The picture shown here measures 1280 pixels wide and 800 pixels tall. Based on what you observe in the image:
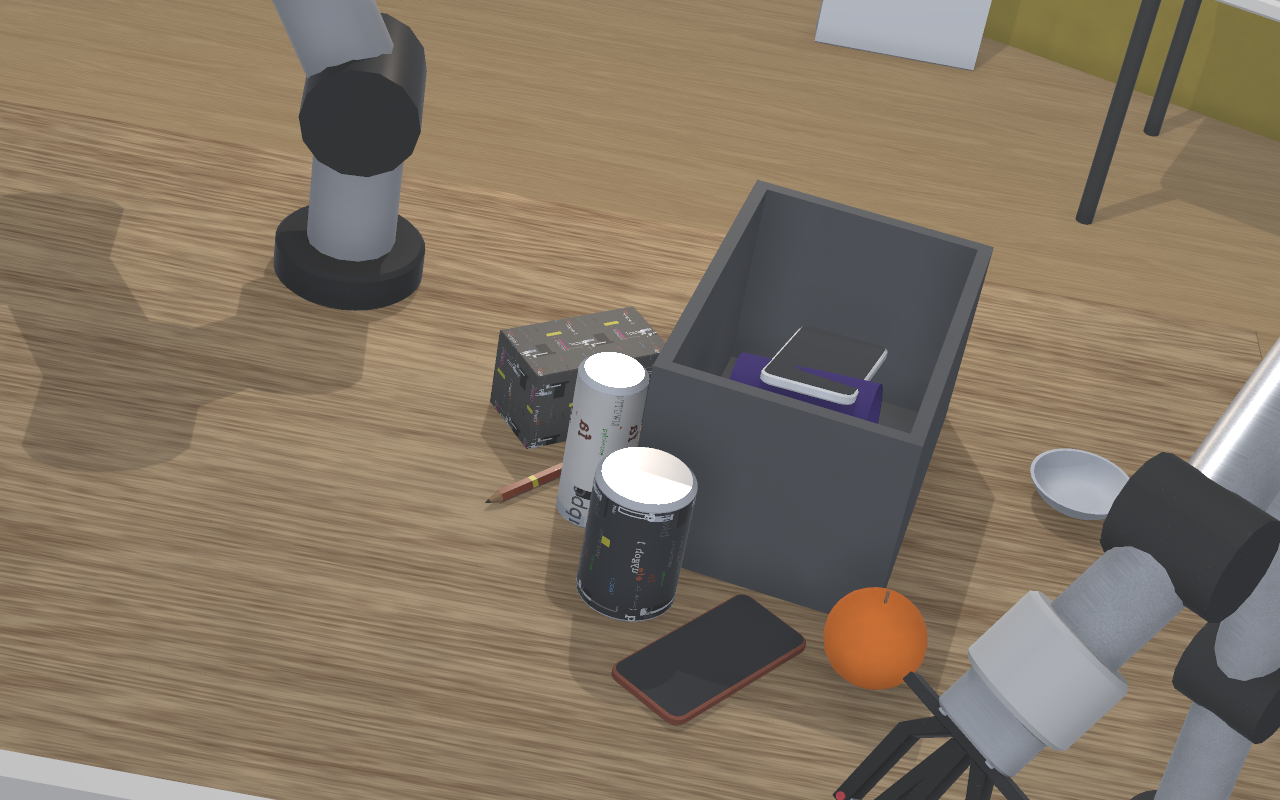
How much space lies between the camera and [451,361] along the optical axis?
6.246ft

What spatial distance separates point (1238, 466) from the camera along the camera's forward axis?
1095mm

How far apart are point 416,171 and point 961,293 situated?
1.76 metres

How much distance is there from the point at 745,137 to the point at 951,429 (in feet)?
6.16

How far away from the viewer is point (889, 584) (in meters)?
1.75

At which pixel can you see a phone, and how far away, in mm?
[824,358], 1811 mm

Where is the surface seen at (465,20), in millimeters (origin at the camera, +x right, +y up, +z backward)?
(-299, 651, -3940)

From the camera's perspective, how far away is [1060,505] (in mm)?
1833

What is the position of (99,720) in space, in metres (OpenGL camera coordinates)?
(-0.356, -0.211, -1.512)

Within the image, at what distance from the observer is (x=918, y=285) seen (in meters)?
1.88

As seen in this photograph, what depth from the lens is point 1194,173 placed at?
12.762 ft

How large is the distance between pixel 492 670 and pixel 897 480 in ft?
1.04

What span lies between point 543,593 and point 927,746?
299 millimetres

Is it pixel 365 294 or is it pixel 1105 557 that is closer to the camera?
pixel 1105 557

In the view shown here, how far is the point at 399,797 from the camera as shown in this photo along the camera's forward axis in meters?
1.50

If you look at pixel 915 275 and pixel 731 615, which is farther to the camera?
pixel 915 275

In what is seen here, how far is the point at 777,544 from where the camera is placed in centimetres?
169.3

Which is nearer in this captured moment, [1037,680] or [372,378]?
[1037,680]
